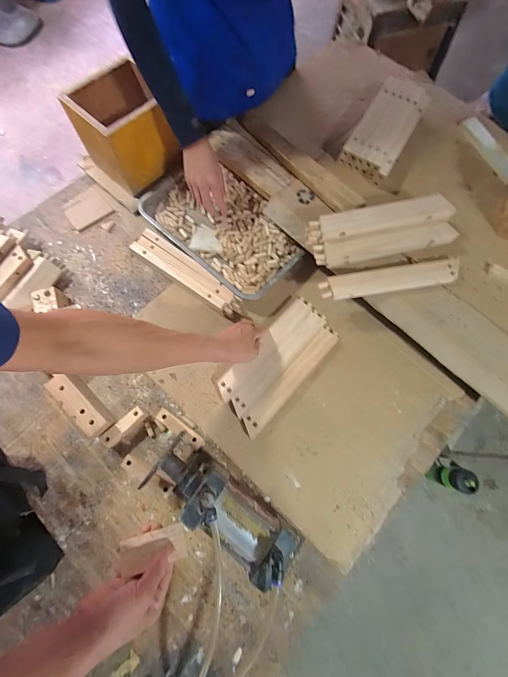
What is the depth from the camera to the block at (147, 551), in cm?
42.4
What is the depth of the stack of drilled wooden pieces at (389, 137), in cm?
73.4
